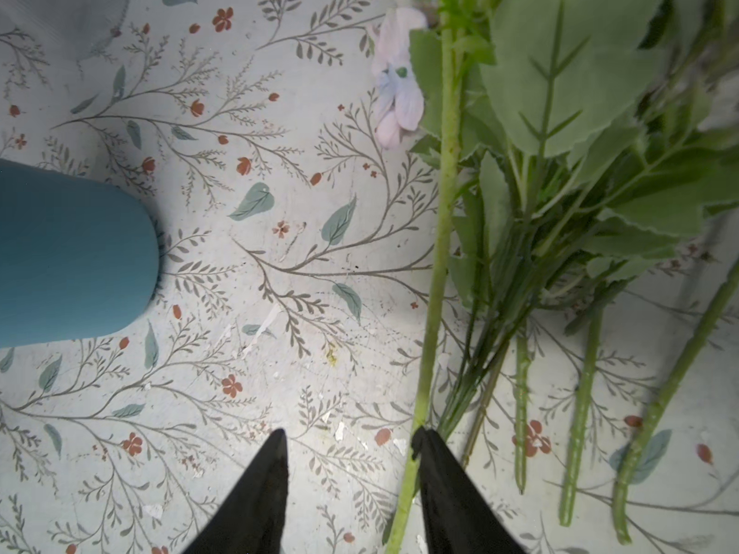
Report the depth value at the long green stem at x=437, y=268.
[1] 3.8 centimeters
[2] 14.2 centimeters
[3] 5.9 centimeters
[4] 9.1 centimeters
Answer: 2
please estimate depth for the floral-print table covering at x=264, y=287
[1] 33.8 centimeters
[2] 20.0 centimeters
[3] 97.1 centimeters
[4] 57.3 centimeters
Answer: 2
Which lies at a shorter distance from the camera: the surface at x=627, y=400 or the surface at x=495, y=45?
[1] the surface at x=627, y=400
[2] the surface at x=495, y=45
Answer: 2
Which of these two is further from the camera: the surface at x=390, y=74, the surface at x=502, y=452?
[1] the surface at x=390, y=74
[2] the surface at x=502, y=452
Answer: 2
